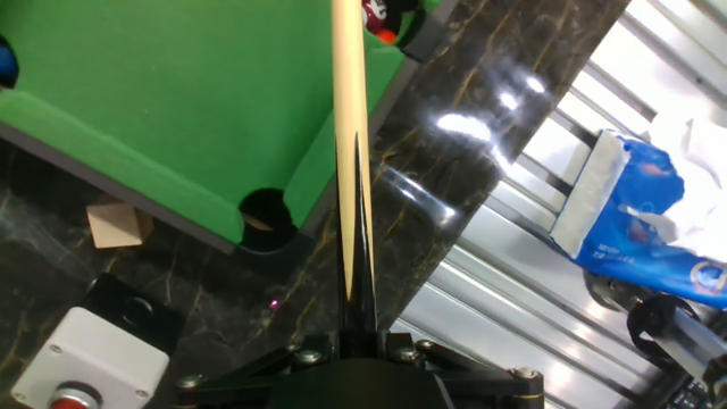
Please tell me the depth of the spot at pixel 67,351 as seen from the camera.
Its depth is about 30.9 centimeters.
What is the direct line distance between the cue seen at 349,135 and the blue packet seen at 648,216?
The distance is about 26.2 centimeters.
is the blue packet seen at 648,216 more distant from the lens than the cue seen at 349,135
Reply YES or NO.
YES.
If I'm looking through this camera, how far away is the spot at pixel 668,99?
About 38.2 centimeters.
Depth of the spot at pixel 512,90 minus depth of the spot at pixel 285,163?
The spot at pixel 512,90 sits 5.2 centimeters further back.
